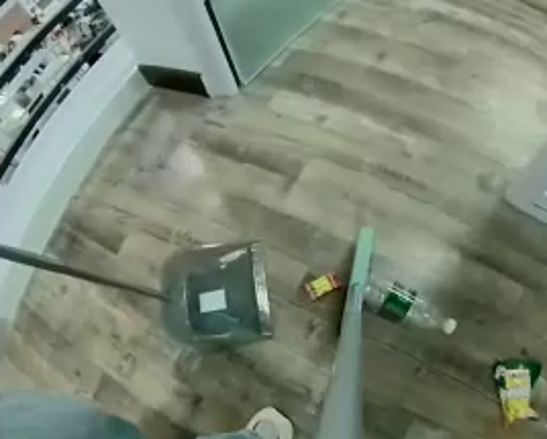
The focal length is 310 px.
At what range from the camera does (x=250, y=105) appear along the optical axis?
1.081 m

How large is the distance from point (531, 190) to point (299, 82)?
798 millimetres

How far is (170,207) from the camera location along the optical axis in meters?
0.968

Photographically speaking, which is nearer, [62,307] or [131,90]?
[62,307]

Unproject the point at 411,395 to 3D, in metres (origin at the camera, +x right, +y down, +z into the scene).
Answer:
(0.313, 0.393, 0.582)

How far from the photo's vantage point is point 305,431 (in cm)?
60.1

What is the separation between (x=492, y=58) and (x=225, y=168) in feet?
3.465

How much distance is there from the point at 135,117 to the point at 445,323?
1.257 metres

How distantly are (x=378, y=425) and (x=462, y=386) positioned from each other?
0.743 feet

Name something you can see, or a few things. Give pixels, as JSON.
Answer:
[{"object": "broom handle", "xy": [347, 337]}]

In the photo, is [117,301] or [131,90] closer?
[117,301]

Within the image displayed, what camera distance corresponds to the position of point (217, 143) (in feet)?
3.394

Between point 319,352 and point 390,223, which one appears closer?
point 319,352

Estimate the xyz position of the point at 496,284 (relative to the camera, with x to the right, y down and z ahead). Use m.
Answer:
(0.563, 0.136, 0.649)

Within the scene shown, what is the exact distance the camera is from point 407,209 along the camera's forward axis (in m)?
0.794

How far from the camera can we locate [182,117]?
3.716 feet

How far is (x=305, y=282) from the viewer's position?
0.765 meters

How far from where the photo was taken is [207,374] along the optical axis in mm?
719
